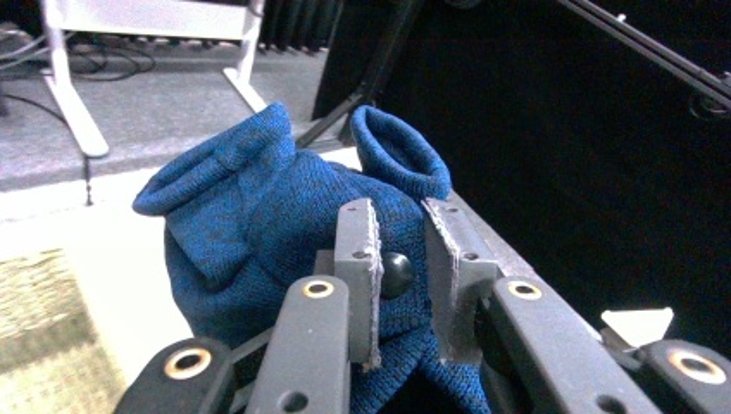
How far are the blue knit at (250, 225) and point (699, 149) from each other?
134.1 centimetres
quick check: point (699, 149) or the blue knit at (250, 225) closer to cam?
the blue knit at (250, 225)
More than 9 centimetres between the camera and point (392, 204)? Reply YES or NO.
YES
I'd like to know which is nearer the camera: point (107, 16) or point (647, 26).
point (647, 26)
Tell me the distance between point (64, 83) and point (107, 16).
30.2 centimetres
